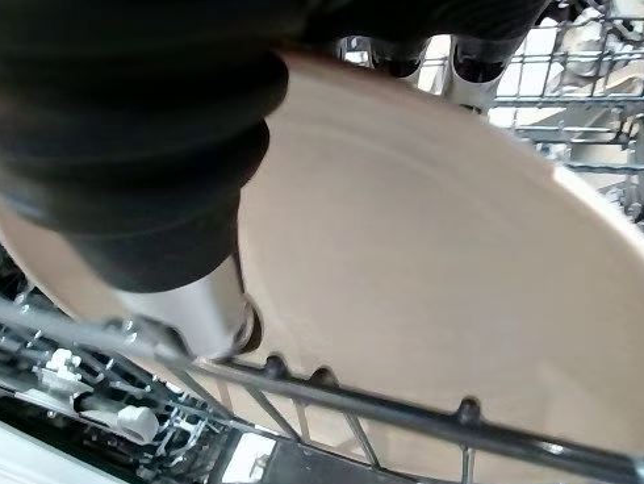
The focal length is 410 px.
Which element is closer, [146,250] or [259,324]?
[146,250]

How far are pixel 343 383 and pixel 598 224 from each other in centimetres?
13.4

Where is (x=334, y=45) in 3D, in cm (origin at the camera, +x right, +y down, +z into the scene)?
(0.3, -3.9, 8.7)

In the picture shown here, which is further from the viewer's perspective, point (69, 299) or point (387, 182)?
point (69, 299)

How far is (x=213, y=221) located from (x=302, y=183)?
1.50 inches

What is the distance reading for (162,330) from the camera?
0.106 m

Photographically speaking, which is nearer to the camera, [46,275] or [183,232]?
[183,232]

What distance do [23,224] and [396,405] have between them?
0.140 metres

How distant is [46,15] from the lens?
1.73 inches

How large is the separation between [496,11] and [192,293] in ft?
0.266

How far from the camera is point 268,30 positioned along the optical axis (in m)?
0.056

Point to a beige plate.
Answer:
(459, 316)

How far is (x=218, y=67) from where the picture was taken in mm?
56

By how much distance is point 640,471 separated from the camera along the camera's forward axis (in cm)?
8.7

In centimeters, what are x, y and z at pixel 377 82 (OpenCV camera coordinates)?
(1.0, -2.8, 7.4)

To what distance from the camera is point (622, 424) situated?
0.114m

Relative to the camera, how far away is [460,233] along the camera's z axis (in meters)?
0.097

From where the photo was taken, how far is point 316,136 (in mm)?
88
